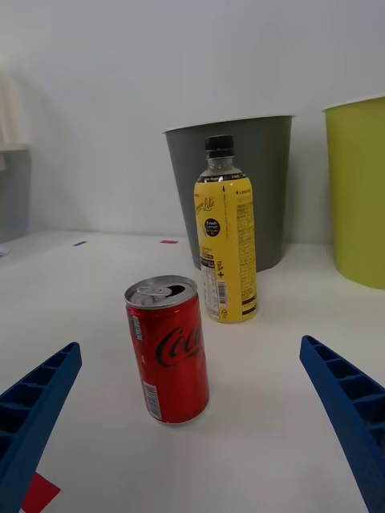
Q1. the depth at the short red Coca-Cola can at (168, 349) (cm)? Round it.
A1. 21 cm

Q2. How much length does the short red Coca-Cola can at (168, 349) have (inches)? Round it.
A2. 4 in

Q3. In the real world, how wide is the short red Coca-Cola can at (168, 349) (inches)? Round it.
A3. 2 in

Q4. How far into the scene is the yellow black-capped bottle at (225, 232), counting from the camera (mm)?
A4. 329 mm

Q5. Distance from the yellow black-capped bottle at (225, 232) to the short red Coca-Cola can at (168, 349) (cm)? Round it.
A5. 15 cm

